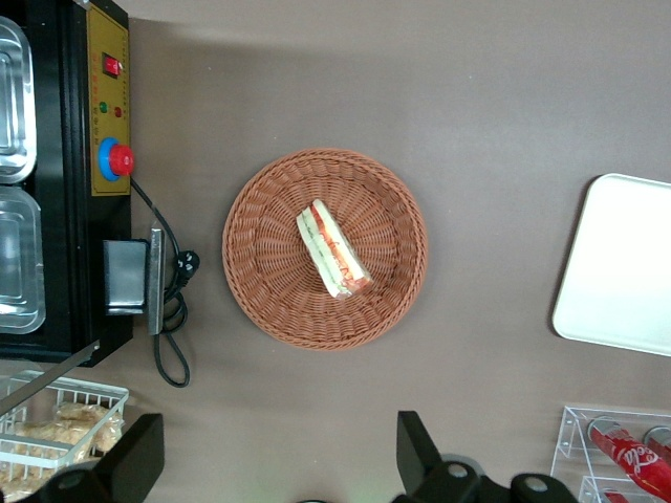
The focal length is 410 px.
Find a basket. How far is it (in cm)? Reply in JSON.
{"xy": [262, 304], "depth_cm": 61.1}
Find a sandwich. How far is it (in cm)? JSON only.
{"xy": [334, 249], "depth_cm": 53.1}
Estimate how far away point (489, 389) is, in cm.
66.9
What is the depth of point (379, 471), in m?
0.69
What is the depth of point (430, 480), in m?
0.10
